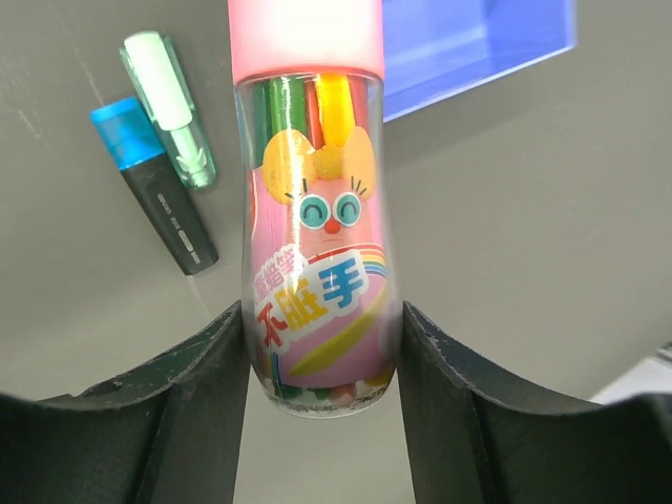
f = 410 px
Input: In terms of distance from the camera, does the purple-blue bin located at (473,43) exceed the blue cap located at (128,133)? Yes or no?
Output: yes
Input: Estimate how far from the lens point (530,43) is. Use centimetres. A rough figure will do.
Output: About 27 cm from the camera.
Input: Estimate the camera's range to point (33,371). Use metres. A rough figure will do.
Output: I'd say 0.25 m.
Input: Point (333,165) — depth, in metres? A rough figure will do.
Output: Looks like 0.10 m.
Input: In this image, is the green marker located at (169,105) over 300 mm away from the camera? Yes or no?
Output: no
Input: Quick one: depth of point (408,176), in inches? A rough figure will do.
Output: 12 in, roughly.
